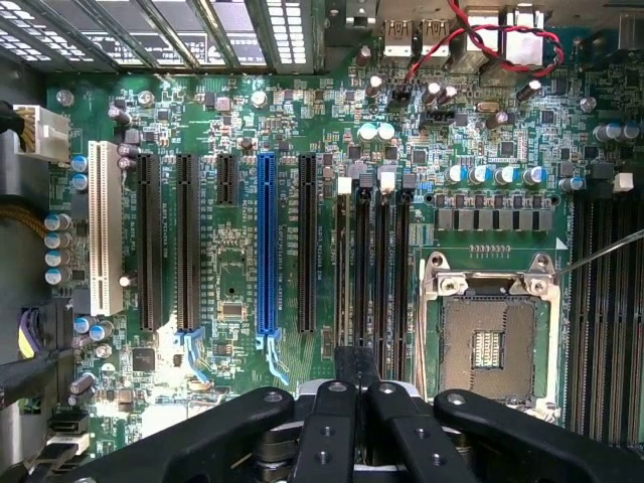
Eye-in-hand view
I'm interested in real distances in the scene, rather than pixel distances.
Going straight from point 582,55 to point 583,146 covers 46 mm.
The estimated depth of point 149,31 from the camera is 162 mm.
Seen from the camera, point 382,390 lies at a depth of 111 mm.
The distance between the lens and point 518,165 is 204 mm.
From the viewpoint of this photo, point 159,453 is 78 mm away.
